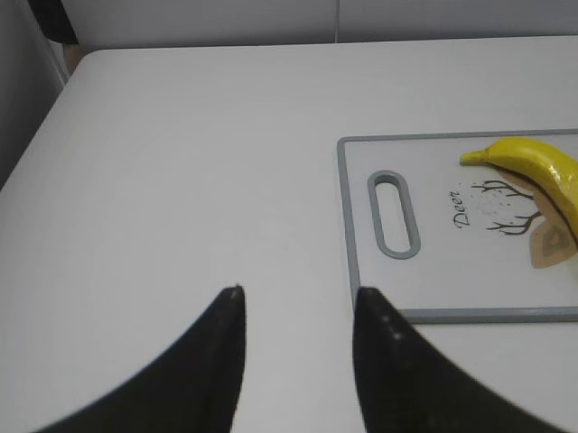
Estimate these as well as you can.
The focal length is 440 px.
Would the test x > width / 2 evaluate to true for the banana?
Yes
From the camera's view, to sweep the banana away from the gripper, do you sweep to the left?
No
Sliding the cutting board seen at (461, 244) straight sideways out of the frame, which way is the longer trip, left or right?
Left
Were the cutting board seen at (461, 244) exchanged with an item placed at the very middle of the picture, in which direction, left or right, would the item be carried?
Right
